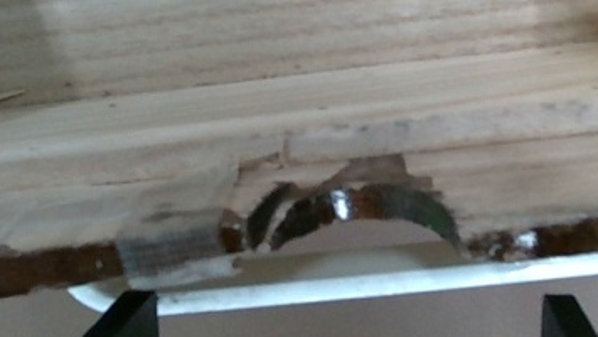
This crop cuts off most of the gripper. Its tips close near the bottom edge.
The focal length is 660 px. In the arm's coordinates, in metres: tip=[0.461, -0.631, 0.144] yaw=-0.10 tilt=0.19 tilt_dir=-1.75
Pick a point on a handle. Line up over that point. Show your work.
Handle: at (369, 280)
Where the gripper would land: (352, 306)
Error right in the image ≈ 0.005 m
Error up in the image ≈ 0.009 m
Image right, in the arm's axes = (cos(yaw), sin(yaw)) = (cos(-0.10), sin(-0.10)) = (0.995, -0.100)
Image up, in the arm's axes = (-sin(yaw), cos(yaw)) = (0.100, 0.995)
Move = error right · image right + error up · image up = 0.005 · (0.995, -0.100) + 0.009 · (0.100, 0.995) = (0.006, 0.008) m
Goal = tip + move = (0.461, -0.631) + (0.006, 0.008) = (0.467, -0.623) m
Length of the move = √(0.006² + 0.008²) = 0.010 m
Lined up to begin with (within 0.02 m)? 0.010 < 0.02, so yes
